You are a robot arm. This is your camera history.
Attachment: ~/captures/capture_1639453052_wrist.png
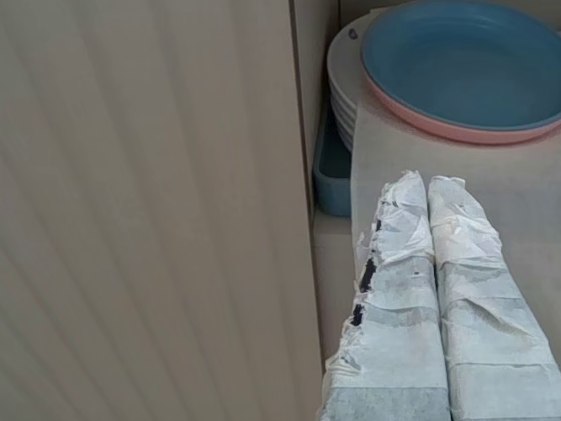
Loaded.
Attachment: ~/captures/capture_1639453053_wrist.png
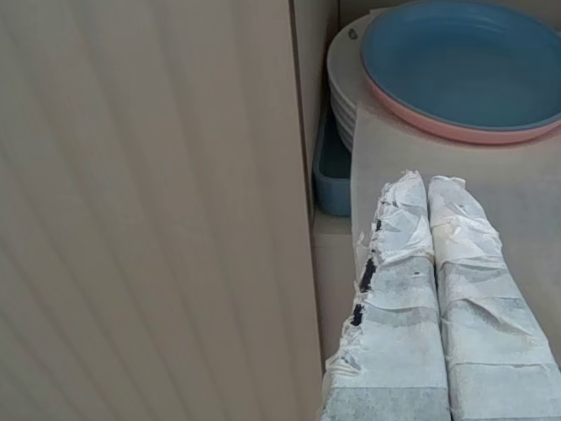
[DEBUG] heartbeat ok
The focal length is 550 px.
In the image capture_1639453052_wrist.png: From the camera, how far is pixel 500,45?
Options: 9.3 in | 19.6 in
19.6 in

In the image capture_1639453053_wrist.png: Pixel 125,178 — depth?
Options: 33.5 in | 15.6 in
15.6 in

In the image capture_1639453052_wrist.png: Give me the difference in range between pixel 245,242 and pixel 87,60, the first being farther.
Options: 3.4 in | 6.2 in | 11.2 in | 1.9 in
3.4 in

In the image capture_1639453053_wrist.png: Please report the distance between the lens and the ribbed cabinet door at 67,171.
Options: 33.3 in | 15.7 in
15.7 in

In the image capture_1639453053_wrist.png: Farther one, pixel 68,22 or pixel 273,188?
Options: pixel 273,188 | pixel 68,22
pixel 273,188

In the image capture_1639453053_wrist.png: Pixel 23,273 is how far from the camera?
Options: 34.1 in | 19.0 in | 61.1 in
19.0 in

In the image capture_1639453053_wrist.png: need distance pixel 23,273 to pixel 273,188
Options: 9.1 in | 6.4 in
9.1 in

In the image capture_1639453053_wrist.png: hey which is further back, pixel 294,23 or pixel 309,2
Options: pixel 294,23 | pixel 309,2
pixel 309,2

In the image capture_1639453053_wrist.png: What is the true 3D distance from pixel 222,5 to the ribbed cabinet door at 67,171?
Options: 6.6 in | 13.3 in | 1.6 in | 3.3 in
6.6 in

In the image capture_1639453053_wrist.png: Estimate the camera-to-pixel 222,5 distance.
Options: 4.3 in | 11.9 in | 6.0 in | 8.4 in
11.9 in

